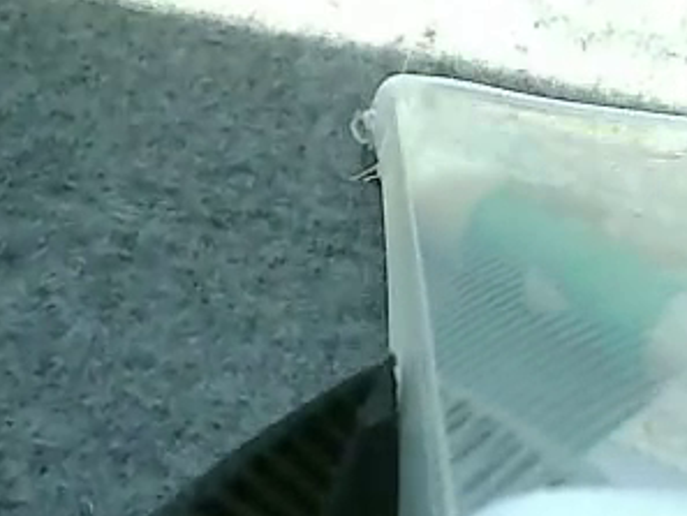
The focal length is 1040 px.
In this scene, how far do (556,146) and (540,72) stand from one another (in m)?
0.03

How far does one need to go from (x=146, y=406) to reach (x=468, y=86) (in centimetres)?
11.8

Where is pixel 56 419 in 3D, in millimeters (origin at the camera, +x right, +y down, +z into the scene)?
(-71, 40, 271)

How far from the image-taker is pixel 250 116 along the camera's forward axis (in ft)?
0.93

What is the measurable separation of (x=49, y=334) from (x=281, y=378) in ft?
0.20

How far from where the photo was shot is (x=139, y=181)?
0.28 m

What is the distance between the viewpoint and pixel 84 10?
11.58 inches

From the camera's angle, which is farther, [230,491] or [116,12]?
[116,12]

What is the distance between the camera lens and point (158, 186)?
282 mm

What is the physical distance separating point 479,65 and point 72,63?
111 mm

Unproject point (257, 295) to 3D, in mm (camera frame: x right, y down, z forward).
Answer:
(-22, 10, 273)

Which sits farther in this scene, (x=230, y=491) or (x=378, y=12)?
(x=378, y=12)

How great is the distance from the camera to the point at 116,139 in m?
0.28

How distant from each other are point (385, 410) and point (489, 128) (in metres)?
0.15

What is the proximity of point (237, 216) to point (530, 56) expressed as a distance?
90 mm

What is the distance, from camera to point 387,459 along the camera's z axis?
0.13 meters

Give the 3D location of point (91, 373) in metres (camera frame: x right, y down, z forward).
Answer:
(-0.063, 0.029, 0.273)

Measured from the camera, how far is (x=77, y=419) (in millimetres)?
270

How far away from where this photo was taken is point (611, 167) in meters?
0.26

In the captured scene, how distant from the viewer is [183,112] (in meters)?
0.29
